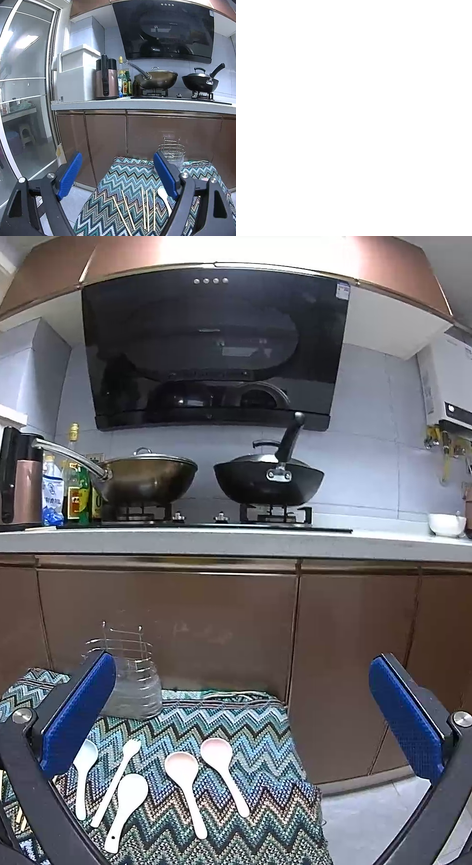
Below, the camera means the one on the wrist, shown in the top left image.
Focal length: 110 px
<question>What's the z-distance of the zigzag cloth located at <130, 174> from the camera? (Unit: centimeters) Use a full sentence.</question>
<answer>From the lens, the zigzag cloth located at <130, 174> is about 48.4 cm away.</answer>
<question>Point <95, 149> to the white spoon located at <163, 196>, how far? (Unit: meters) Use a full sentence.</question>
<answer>Point <95, 149> and the white spoon located at <163, 196> sit about 0.498 m from each other.</answer>
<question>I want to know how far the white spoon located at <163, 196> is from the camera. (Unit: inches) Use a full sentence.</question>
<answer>From where the picture was taken, the white spoon located at <163, 196> is about 12.7 in away.</answer>
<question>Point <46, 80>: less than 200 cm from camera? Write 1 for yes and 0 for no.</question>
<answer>1</answer>
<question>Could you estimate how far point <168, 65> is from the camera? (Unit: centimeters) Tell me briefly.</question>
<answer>Point <168, 65> sits 92.5 cm from the camera.</answer>
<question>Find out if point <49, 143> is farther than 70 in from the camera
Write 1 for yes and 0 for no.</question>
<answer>0</answer>
